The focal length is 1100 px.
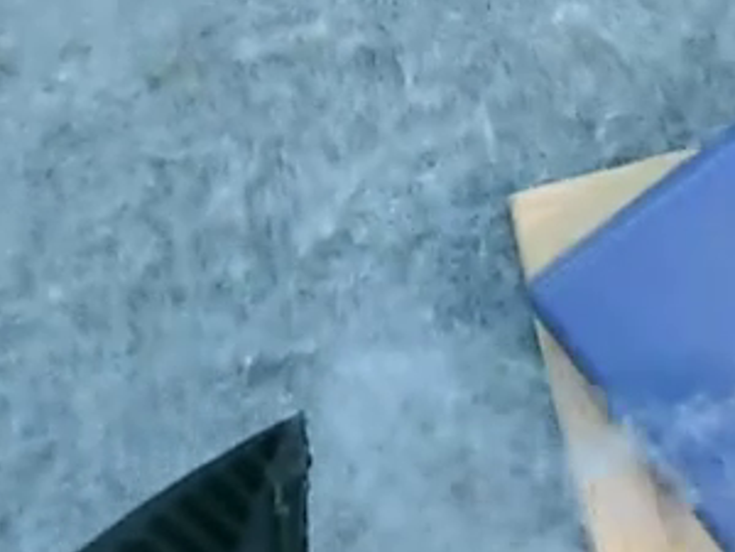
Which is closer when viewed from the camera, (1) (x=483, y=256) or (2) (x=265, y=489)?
(2) (x=265, y=489)

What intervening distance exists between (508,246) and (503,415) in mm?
23

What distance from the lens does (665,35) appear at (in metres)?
0.15

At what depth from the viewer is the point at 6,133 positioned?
6.07 inches

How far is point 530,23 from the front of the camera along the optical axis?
14.9cm

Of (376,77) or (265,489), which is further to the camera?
(376,77)

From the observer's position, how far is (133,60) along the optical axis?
15.2 centimetres

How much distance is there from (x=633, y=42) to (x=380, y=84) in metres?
0.03

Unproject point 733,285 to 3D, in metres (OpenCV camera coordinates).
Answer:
(0.044, 0.001, 0.133)

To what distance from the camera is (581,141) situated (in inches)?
5.91

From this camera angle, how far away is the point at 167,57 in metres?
0.15

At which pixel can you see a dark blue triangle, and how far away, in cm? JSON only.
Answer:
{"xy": [704, 290], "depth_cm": 13.4}

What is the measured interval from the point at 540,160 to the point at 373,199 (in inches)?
0.92

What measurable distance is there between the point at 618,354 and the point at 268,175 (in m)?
0.05

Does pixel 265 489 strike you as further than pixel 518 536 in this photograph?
No

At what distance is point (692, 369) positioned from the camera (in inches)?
5.31

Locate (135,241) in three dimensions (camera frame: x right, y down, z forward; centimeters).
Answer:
(-3.2, -0.5, 15.4)

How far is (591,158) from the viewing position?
0.493 feet
